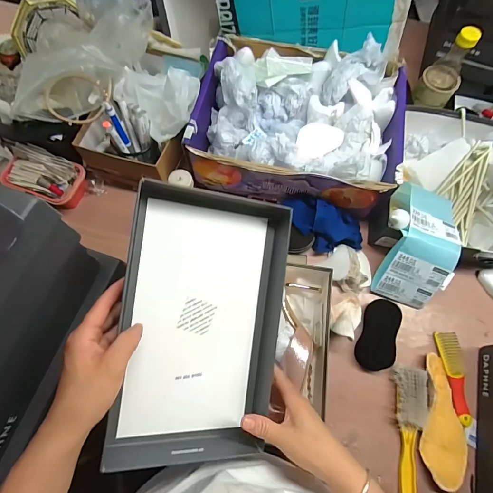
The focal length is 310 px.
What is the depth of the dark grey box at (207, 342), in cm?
37.8
